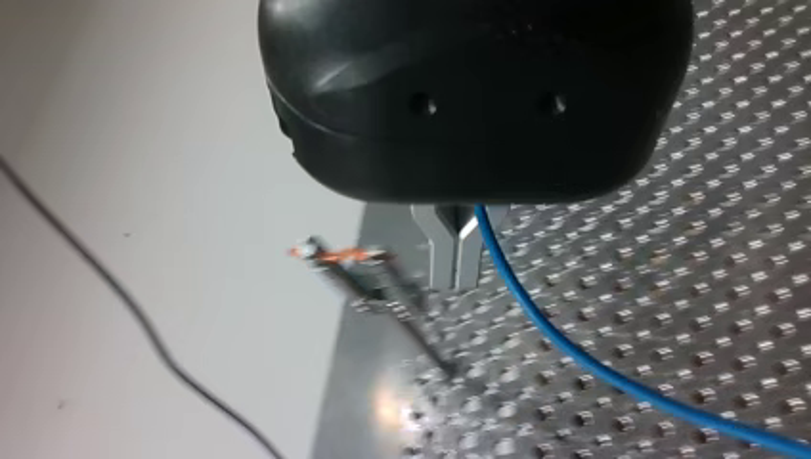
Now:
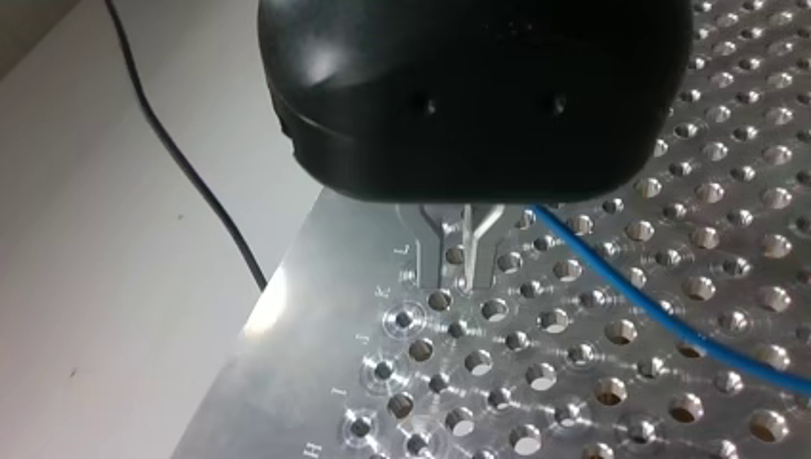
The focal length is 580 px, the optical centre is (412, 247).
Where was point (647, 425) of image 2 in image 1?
out of view
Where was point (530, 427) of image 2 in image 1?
out of view
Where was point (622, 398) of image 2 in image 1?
out of view
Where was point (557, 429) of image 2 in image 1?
out of view
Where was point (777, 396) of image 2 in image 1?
out of view
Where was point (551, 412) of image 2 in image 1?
out of view
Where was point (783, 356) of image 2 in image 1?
out of view
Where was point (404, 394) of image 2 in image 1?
out of view
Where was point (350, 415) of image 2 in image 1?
out of view
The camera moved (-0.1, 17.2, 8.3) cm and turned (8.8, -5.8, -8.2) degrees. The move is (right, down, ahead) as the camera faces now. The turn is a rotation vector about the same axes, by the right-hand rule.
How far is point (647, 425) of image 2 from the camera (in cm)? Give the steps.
Match in image 1: out of view, so can't triangulate
Depth ≈ 16.3 cm
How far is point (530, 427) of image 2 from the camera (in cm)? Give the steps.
Match in image 1: out of view, so can't triangulate
Depth ≈ 17.2 cm
